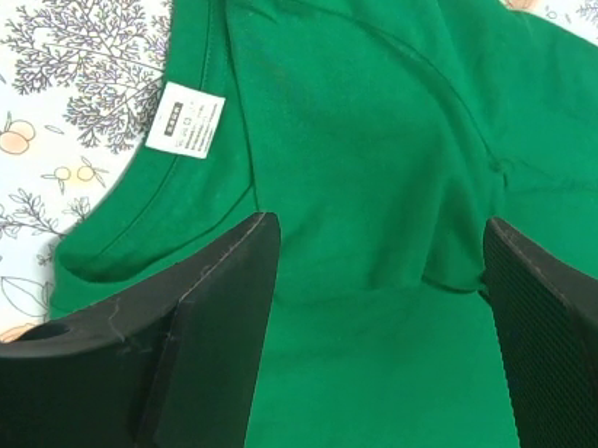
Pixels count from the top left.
Is the green cloth seen at 400,111's pixel x-coordinate greater than half the image width?
yes
Which side of the frame, right or left, holds the green cloth seen at 400,111?
right
